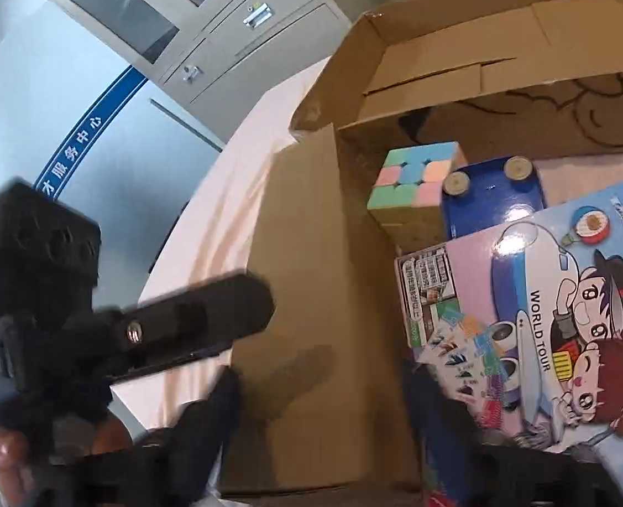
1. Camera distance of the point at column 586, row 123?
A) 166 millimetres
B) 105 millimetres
A)
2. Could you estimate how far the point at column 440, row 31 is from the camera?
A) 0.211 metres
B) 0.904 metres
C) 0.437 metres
C)
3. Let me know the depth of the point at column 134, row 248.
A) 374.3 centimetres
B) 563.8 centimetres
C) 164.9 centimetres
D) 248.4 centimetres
C)
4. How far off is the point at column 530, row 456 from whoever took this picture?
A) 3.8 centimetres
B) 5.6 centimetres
B)
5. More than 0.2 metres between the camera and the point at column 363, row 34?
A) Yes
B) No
A)
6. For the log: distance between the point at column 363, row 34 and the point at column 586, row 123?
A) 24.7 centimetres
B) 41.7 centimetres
B)
